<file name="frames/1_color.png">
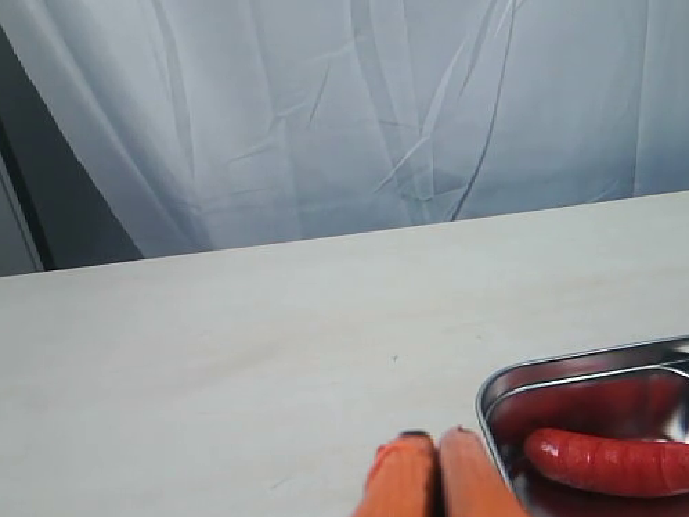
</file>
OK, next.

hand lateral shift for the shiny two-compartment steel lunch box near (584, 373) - 0.084 m to the right
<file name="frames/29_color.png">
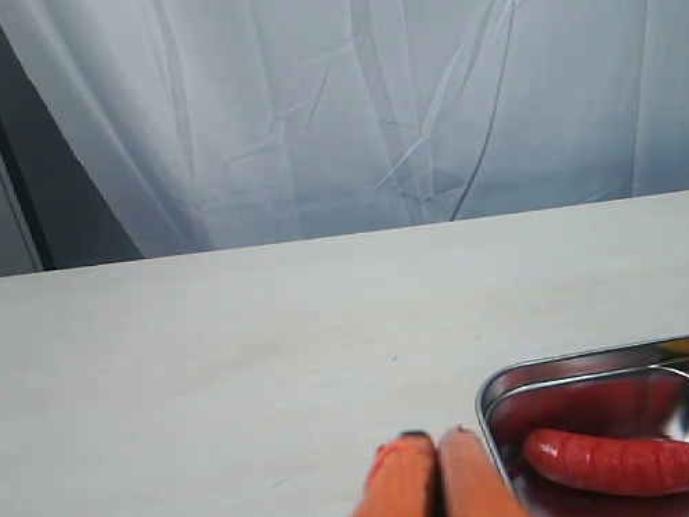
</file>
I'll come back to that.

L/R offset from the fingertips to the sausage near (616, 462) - 0.095 m to the right
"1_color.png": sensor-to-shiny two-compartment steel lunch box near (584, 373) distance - 0.374 m
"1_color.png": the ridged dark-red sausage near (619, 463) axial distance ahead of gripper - 0.198 m
